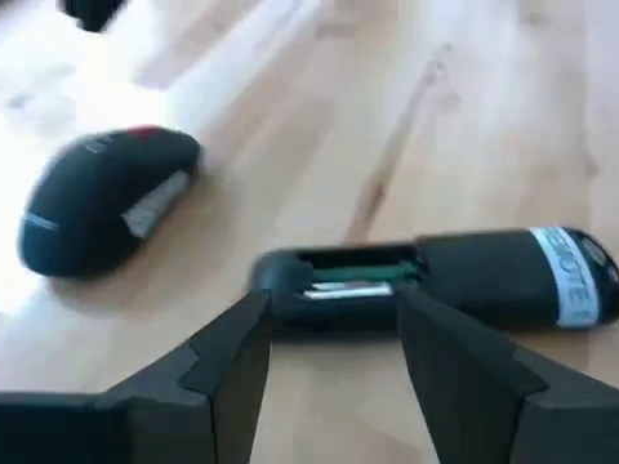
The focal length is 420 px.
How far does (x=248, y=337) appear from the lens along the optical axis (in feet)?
0.25

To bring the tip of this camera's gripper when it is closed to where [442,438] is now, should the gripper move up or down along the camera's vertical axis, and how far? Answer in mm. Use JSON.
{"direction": "down", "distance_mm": 21}

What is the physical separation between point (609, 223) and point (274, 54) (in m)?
0.24

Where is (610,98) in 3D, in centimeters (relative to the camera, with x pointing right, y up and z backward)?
(17.5, 7.8, -24.8)

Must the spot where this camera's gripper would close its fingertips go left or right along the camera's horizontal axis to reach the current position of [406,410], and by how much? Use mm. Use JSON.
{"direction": "right", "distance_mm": 28}

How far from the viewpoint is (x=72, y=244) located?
17.8 centimetres

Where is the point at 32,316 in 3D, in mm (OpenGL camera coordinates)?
(-124, -38, -182)

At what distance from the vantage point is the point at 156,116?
10.82 inches

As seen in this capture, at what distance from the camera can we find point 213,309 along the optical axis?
0.584ft

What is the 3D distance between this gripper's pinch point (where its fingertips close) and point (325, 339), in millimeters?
61

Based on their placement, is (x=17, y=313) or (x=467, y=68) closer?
(x=17, y=313)

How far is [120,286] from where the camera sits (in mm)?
189

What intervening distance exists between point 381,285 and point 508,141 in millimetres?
128

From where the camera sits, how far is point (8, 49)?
366mm

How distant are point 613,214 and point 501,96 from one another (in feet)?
0.33

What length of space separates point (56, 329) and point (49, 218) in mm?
48

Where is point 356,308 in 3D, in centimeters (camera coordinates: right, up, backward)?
(1.8, -2.9, -15.9)

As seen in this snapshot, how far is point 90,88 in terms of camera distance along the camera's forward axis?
306mm

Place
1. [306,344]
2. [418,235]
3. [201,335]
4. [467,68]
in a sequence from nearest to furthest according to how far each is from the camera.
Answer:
1. [201,335]
2. [306,344]
3. [418,235]
4. [467,68]

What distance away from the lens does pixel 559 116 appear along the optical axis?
0.794 ft

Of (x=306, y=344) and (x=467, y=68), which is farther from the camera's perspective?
(x=467, y=68)

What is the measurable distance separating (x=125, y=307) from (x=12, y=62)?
0.30m

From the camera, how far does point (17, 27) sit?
0.40 m

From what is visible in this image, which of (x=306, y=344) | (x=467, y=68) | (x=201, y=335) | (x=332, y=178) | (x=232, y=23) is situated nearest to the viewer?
(x=201, y=335)

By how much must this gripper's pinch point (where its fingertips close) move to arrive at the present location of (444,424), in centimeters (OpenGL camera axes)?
(2.0, -1.8, 2.8)

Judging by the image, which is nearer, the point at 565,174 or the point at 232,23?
the point at 565,174
